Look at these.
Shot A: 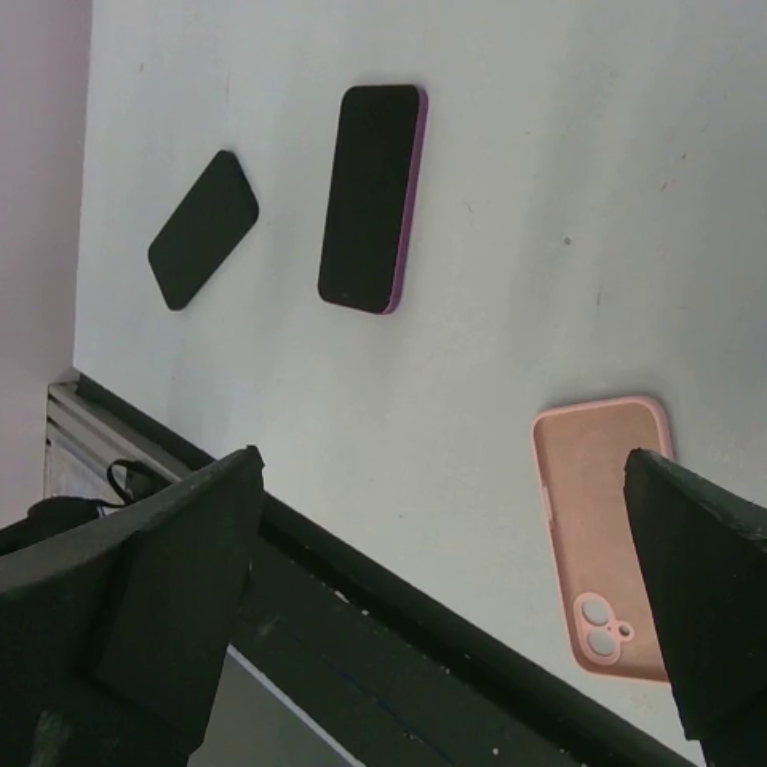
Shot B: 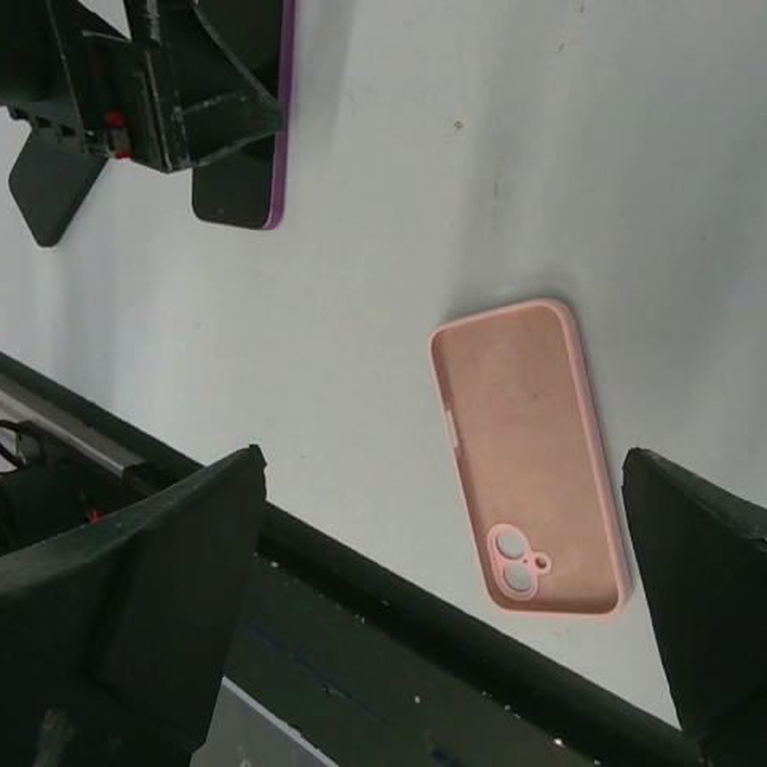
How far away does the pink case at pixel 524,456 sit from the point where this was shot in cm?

30.5 centimetres

